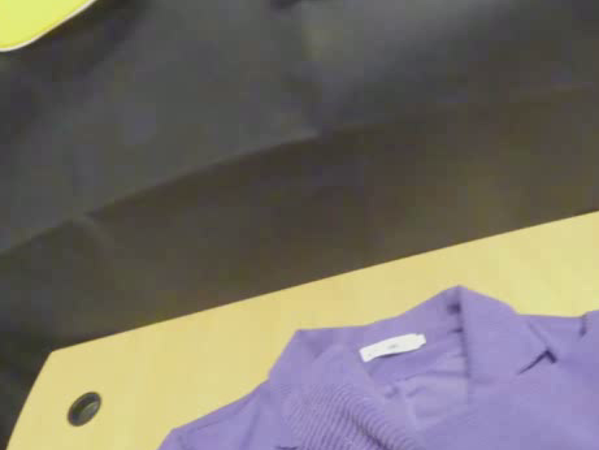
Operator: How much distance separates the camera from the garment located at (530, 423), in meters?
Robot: 0.199 m
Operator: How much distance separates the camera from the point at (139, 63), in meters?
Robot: 0.446 m
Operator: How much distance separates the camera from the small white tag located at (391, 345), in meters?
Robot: 0.330 m
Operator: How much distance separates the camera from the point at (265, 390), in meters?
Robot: 0.326 m
